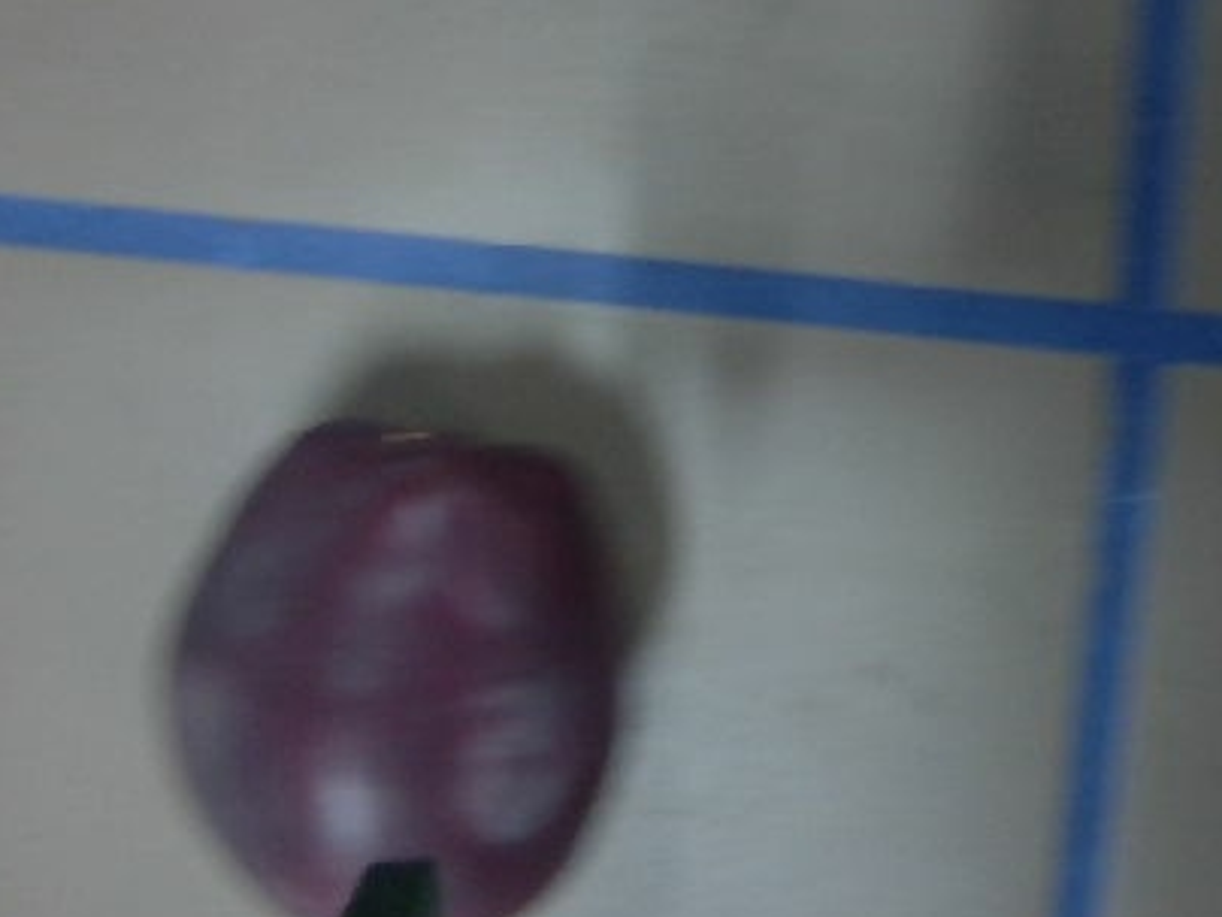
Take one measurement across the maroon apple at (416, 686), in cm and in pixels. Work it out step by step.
Physical size ≈ 7.8 cm
Endpoints: (180, 647), (612, 719)
Size in pixels = √((612 - 180)² + (719 - 647)²) = 438 px
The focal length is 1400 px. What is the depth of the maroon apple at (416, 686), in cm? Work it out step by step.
Depth = focal length · physical size / size in pixels = 1400 · 7.8 / 438 = 24.9 cm
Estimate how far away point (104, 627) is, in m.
0.29
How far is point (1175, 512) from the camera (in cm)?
26.8
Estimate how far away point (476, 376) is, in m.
0.27
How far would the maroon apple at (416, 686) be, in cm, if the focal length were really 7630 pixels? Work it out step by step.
Depth = focal length · physical size / size in pixels = 7630 · 7.8 / 438 = 135.9 cm
